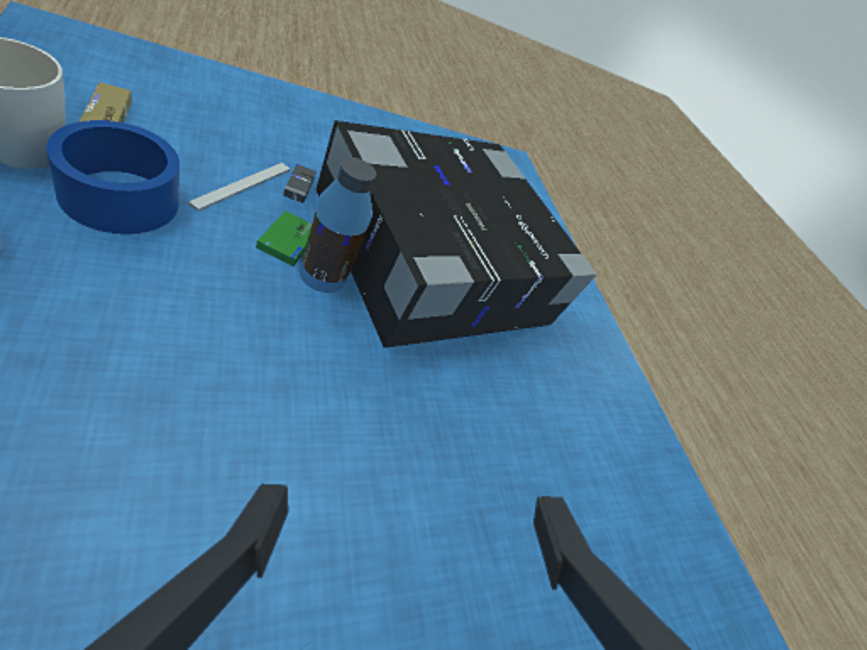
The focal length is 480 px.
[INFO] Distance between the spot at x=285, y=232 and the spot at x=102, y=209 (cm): 15.2
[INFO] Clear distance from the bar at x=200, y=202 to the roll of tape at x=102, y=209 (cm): 0.9
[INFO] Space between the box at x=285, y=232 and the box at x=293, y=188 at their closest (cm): 3.5
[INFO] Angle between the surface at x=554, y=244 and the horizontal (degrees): 0
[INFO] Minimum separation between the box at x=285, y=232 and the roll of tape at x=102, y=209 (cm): 7.8
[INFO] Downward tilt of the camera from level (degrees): 44
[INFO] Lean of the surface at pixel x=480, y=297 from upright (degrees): 0
